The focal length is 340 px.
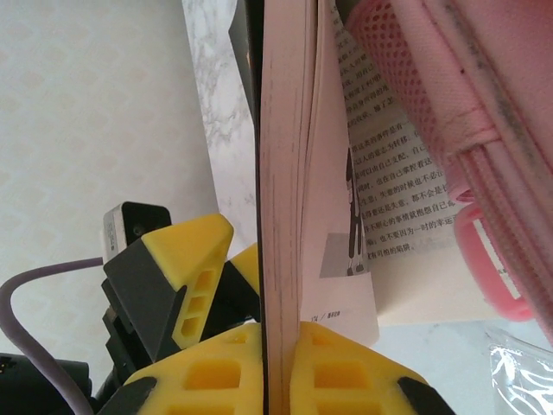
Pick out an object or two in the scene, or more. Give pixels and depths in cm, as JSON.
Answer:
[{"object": "pink bag", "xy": [449, 104], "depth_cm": 8.7}, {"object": "book", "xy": [281, 217], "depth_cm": 6.9}]

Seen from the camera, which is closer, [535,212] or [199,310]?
[535,212]

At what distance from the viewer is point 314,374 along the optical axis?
67mm

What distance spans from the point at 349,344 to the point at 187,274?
0.090 meters

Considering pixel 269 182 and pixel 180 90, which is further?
pixel 180 90

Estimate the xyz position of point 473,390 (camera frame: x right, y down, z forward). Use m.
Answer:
(0.102, 0.094, 0.175)

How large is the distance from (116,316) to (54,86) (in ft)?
1.533

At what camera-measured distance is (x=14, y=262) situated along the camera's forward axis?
0.499m

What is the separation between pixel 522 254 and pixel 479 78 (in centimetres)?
4.4

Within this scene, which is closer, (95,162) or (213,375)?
(213,375)

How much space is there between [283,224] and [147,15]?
607 millimetres

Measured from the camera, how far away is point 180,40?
1.862 feet

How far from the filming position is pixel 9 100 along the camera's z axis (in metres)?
0.477

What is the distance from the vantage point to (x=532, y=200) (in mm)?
77

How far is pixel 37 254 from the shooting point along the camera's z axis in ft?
1.678

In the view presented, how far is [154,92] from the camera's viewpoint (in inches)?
22.07

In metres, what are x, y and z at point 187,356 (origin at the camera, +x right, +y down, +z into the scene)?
(-0.019, 0.031, 0.072)

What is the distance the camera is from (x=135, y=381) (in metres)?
0.062
